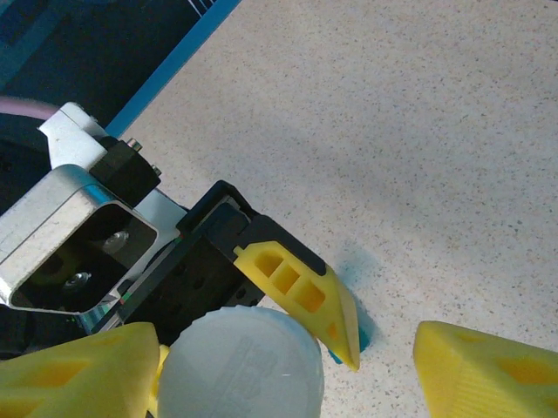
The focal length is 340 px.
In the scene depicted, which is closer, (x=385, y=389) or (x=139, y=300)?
(x=139, y=300)

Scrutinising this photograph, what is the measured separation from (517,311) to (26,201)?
1.264 ft

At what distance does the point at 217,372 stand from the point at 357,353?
7.0 centimetres

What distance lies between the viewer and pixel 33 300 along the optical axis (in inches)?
4.03

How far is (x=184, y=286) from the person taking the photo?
6.37 inches

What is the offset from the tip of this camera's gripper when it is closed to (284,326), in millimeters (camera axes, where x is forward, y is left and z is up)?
(-8, 0, 6)

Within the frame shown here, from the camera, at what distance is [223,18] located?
0.66m

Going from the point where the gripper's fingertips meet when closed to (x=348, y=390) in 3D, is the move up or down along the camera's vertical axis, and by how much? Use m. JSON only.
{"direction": "down", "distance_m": 0.152}

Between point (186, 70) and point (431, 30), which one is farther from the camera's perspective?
point (186, 70)

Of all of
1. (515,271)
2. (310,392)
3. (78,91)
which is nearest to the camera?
(310,392)

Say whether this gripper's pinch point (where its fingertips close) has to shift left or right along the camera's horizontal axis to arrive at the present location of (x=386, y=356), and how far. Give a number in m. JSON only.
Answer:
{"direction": "right", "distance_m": 0.109}

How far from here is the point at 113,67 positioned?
25.51 inches

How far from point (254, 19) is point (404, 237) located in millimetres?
484

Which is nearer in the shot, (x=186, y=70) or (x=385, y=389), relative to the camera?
(x=385, y=389)

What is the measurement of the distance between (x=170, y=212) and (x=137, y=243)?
4.0 cm

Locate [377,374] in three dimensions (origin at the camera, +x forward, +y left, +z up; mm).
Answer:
(349, -100, -166)

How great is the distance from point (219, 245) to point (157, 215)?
34 mm

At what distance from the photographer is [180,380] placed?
0.08m

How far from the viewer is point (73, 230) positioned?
0.324 ft

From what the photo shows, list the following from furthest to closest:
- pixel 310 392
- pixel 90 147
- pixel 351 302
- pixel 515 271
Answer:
pixel 515 271
pixel 351 302
pixel 90 147
pixel 310 392

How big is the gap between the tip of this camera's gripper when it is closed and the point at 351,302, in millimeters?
62

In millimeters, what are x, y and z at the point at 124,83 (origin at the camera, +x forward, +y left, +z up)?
(678, 312, 259)

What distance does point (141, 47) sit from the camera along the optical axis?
2.165ft

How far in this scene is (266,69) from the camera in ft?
1.84

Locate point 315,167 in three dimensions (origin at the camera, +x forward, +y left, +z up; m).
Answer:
(0.462, -0.047, 0.061)

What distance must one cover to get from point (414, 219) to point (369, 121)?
14.9 cm

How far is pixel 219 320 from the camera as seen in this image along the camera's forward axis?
87 millimetres
